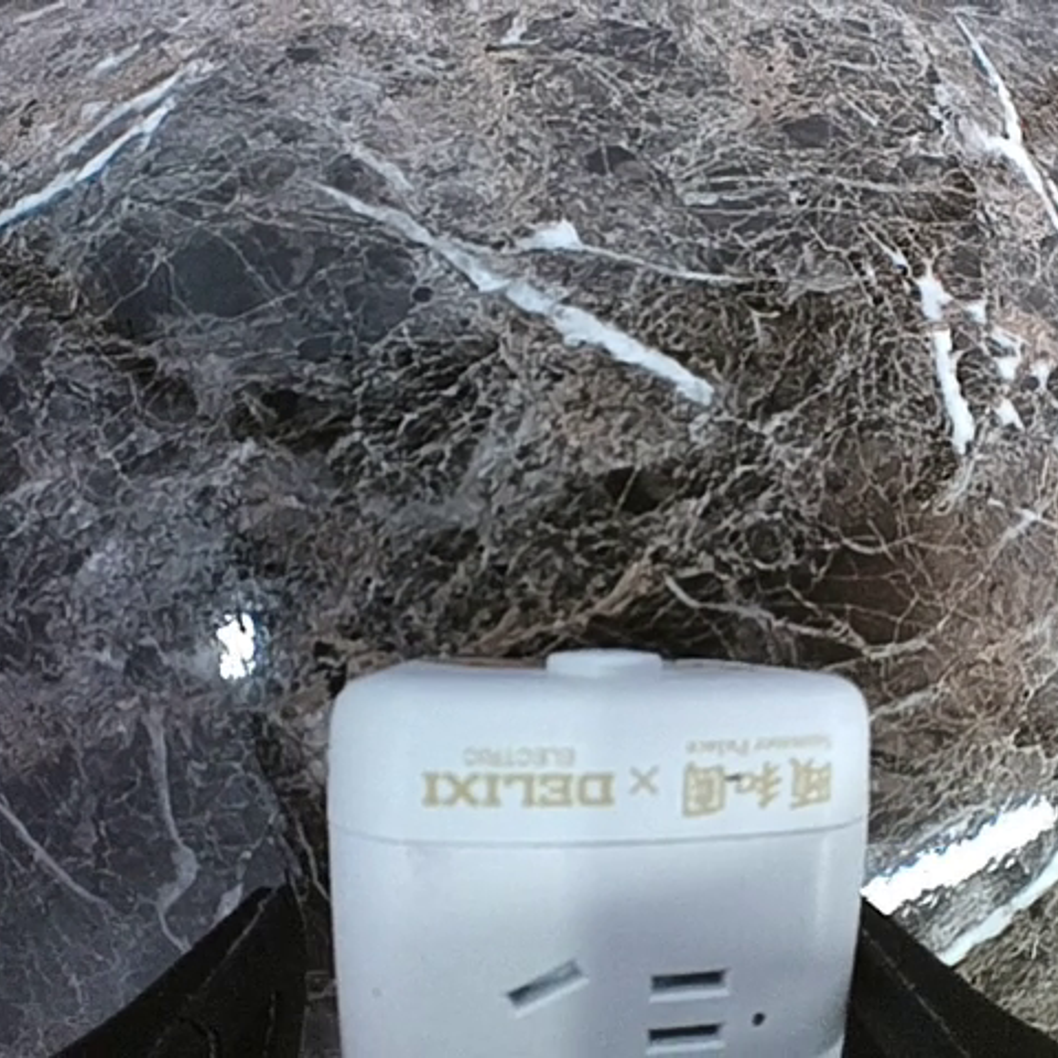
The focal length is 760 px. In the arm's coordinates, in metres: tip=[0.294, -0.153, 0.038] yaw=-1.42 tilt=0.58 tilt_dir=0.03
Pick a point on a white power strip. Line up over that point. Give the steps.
White power strip: at (598, 854)
Where the gripper would land: (562, 932)
Error right in the image ≈ 0.002 m
Error up in the image ≈ 0.019 m
Image right, in the arm's axes = (cos(yaw), sin(yaw)) = (cos(-1.42), sin(-1.42)) = (0.150, -0.989)
Image up, in the arm's axes = (-sin(yaw), cos(yaw)) = (0.989, 0.150)
Move = error right * image right + error up * image up = 0.002 * (0.150, -0.989) + 0.019 * (0.989, 0.150) = (0.019, 0.001) m
Target = tip + move = (0.294, -0.153) + (0.019, 0.001) = (0.313, -0.152) m
Distance to move = sqrt(0.019^2 + 0.001^2) = 0.019 m
Lined up before the move (within 0.02 m)? 0.019 < 0.02, so yes
